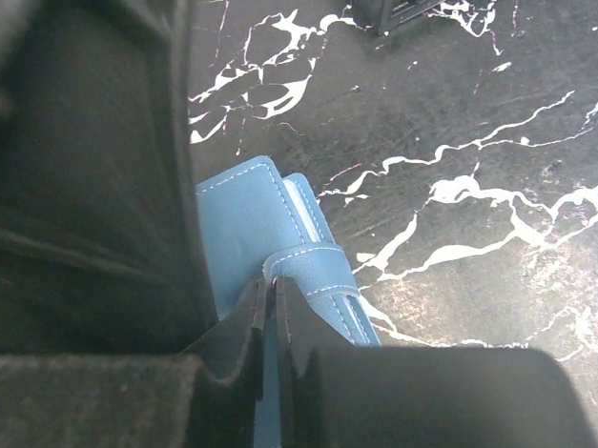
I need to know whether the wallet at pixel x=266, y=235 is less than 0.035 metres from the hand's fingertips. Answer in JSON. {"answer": true}
